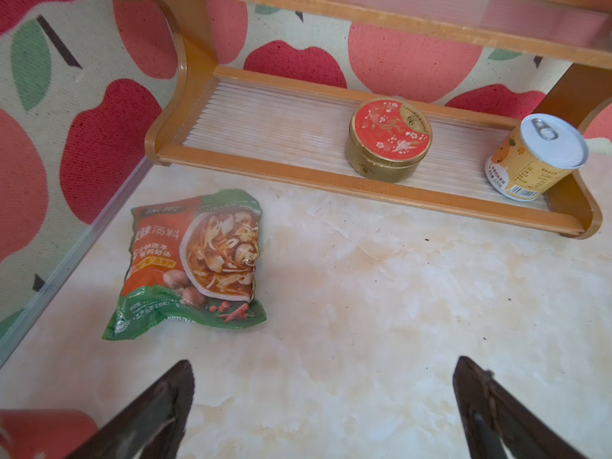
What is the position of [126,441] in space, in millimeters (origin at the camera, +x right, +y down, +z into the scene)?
(-45, 50, 68)

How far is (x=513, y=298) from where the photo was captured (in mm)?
243

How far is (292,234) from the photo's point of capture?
0.275 metres

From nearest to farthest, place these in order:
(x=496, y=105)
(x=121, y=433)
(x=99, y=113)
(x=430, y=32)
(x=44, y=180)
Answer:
(x=121, y=433), (x=430, y=32), (x=44, y=180), (x=99, y=113), (x=496, y=105)

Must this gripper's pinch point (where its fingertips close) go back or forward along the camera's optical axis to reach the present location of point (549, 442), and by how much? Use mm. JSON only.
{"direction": "back", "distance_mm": 39}

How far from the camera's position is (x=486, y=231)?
28.3 cm

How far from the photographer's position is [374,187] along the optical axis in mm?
275

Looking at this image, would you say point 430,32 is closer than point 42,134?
Yes

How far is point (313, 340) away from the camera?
0.218m

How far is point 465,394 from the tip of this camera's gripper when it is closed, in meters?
0.050

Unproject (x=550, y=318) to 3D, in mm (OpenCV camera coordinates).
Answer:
(235, 80, 234)

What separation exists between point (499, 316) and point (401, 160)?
0.564 ft

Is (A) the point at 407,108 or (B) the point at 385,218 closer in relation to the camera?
(B) the point at 385,218

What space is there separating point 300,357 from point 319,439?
5.3 centimetres

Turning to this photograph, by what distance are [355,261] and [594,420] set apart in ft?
0.725

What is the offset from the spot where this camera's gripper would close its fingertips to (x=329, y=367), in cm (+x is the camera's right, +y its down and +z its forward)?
(1.4, 5.6, 11.2)

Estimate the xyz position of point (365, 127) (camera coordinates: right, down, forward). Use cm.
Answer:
(7.1, -11.3, 29.6)

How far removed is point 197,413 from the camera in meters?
0.192

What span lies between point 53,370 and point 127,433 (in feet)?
0.686

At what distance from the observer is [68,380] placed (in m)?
0.206

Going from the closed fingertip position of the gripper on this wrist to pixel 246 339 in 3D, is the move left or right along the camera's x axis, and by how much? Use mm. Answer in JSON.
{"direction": "left", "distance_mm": 54}

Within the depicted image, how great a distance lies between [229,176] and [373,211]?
0.573ft

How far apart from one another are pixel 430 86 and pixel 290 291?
14.63 inches

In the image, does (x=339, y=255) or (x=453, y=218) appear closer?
(x=339, y=255)

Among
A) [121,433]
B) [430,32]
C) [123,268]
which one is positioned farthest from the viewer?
[123,268]

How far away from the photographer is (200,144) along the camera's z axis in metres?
0.328

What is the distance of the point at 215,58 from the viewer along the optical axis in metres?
0.380
